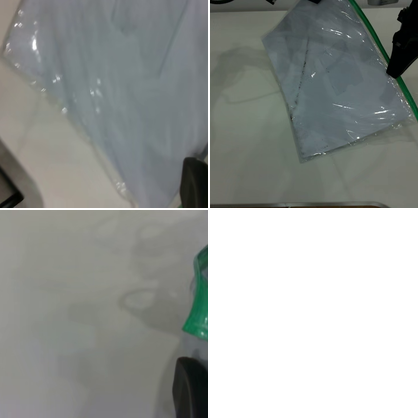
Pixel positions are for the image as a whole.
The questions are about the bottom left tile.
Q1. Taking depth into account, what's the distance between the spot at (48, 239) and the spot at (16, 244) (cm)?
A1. I'd say 6.2 cm.

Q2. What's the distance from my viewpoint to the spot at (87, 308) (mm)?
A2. Somewhere near 393 mm.

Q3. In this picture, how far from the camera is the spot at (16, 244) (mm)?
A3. Its depth is about 493 mm.

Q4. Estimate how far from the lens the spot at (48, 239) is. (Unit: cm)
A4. That's 48.9 cm.

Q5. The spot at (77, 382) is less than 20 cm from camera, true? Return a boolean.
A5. false

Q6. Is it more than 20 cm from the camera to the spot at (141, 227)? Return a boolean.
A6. true

